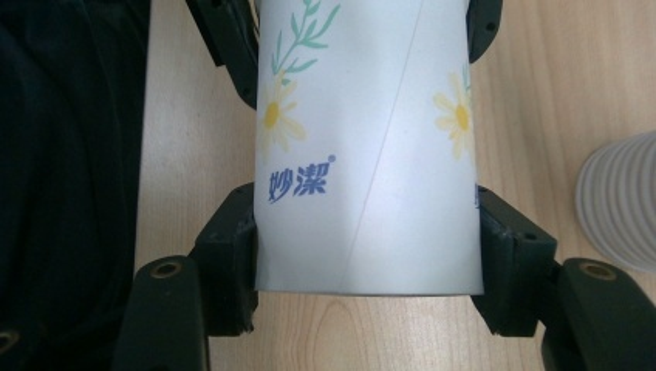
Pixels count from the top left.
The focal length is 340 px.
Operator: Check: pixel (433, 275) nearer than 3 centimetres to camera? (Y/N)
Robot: N
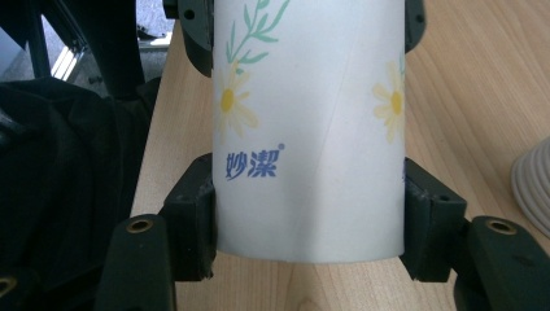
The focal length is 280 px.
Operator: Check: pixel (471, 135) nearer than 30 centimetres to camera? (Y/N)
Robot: Y
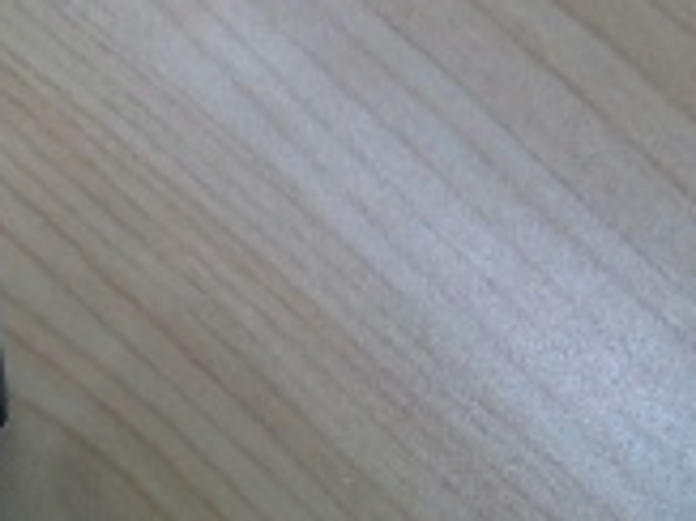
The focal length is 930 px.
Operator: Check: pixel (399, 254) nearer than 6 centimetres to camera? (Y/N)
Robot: N
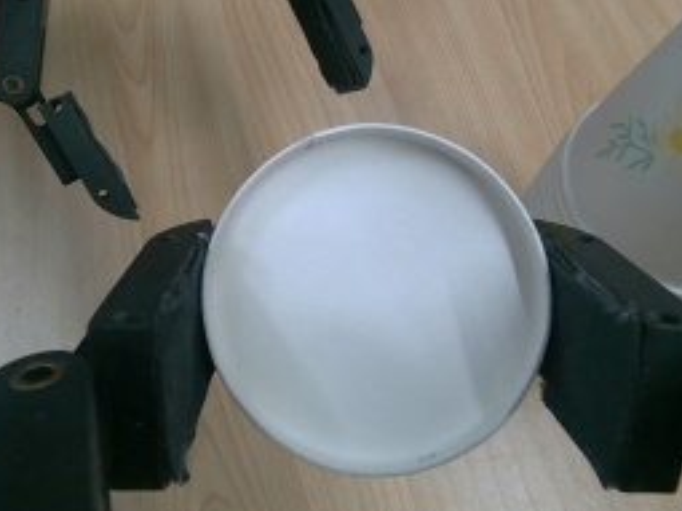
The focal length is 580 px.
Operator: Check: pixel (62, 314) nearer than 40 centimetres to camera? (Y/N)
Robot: Y
